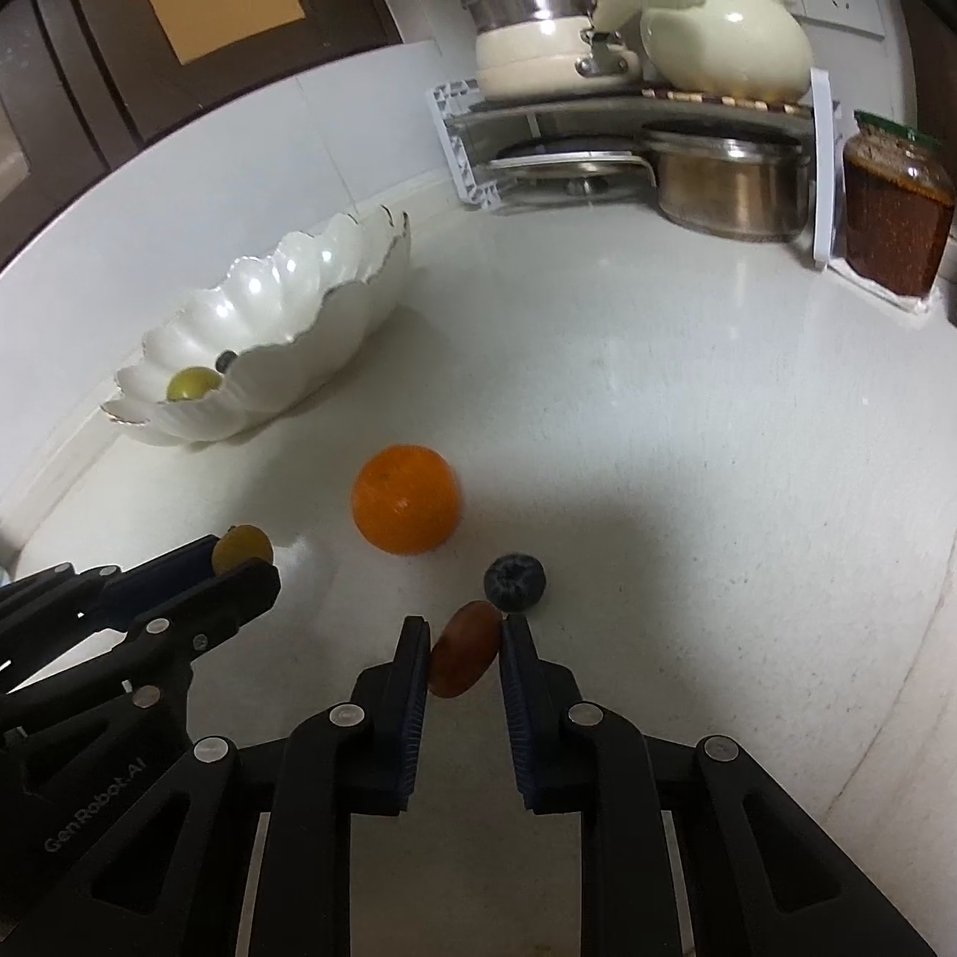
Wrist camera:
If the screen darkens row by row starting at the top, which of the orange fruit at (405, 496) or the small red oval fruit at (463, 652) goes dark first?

the orange fruit

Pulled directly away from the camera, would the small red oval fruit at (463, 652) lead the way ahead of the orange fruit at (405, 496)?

no

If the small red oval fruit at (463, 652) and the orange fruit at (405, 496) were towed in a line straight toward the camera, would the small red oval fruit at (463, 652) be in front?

yes

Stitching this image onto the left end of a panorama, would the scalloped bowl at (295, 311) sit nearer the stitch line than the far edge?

no

